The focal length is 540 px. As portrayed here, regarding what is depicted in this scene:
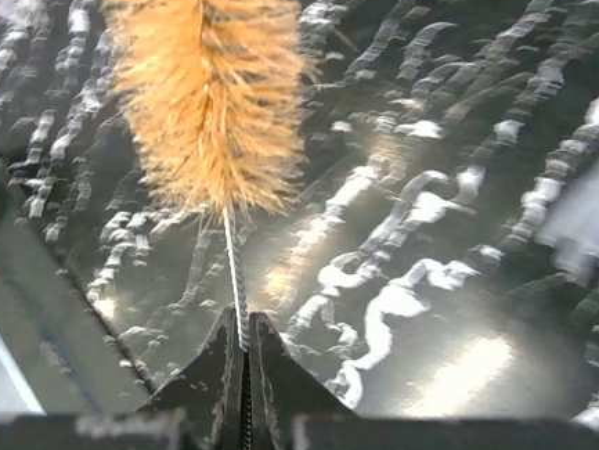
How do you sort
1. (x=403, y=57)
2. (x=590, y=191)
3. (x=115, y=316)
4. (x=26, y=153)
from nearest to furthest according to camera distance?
(x=590, y=191)
(x=403, y=57)
(x=115, y=316)
(x=26, y=153)

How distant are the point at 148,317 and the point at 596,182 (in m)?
0.33

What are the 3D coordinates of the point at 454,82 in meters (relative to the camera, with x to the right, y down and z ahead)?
(0.092, -0.085, 0.338)

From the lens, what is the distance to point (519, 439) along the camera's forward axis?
0.03 metres

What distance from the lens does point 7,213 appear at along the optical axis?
1.726ft

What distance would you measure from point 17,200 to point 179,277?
221 millimetres

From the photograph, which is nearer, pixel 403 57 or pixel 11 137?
pixel 403 57

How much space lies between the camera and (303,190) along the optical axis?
14.99 inches

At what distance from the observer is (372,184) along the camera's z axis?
1.176ft

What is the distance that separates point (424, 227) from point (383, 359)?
8.8 centimetres

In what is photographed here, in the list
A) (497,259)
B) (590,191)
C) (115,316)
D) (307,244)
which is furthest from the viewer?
(115,316)

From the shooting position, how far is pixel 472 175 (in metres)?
0.33

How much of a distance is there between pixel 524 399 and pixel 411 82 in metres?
0.20

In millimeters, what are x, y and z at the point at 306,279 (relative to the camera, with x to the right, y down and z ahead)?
(4, 38, 377)

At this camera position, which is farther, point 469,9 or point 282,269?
point 282,269

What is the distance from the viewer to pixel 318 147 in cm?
37.7

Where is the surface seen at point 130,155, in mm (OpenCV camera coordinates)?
(-144, -59, 455)

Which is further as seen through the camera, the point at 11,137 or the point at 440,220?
the point at 11,137

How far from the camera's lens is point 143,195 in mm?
448

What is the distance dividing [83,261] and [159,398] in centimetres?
43.0

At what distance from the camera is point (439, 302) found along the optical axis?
0.34m

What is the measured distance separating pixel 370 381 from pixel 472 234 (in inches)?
4.47

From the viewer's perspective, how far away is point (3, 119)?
21.20 inches
